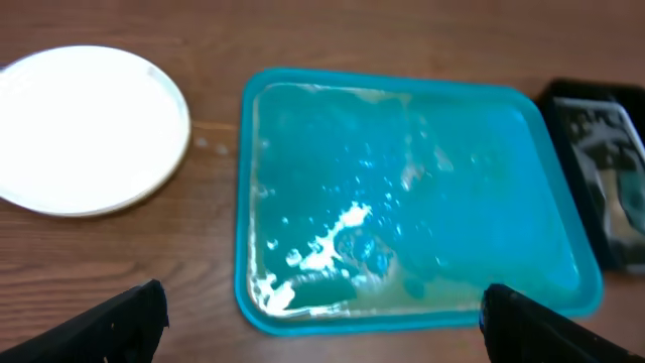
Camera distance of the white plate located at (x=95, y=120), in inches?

In camera coordinates, the white plate located at (x=95, y=120) has a depth of 13.6 inches.

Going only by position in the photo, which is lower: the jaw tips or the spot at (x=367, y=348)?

In the photo, the spot at (x=367, y=348) appears lower than the jaw tips.

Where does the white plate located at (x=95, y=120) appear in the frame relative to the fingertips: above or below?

The white plate located at (x=95, y=120) appears above the fingertips in the frame.

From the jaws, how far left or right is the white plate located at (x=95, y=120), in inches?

In the left-right direction, the white plate located at (x=95, y=120) is displaced from the claw by 9.6 inches left.

